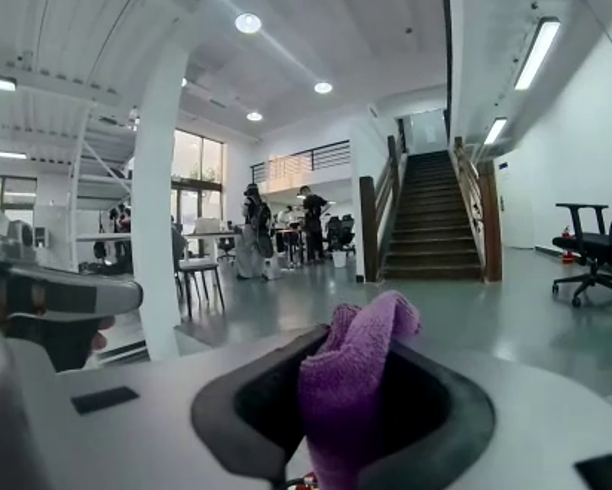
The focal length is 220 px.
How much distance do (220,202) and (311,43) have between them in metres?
5.640

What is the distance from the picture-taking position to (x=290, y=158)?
747.4cm

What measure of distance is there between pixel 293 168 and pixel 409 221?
5.327 meters

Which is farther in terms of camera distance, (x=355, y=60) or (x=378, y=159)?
(x=355, y=60)

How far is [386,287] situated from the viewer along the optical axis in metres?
2.264

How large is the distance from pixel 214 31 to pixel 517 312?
10.680 feet

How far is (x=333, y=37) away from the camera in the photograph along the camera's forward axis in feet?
13.107

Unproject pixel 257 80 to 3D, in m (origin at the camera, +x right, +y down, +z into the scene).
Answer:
(-1.551, -4.541, 5.400)

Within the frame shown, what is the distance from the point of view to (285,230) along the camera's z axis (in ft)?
15.093

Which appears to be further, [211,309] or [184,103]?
[184,103]

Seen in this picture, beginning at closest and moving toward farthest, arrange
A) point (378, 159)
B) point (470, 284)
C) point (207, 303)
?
1. point (470, 284)
2. point (207, 303)
3. point (378, 159)

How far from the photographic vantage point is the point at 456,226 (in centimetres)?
260.3

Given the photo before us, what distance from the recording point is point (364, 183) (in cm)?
243.3

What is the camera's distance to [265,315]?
1.871 meters

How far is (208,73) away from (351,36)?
383.8 cm

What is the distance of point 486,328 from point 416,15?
5984mm

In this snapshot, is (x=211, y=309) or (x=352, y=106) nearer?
(x=211, y=309)

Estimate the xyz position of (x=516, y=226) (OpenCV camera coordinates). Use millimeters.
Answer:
(3972, -248, 3109)

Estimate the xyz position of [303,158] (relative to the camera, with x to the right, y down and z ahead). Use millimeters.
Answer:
(-140, -2917, 7241)

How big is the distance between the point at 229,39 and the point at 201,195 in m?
4.701

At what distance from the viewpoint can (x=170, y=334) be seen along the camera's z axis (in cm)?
165.3

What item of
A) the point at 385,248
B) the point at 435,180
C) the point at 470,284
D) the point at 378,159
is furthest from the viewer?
the point at 435,180

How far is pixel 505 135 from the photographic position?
298.7cm
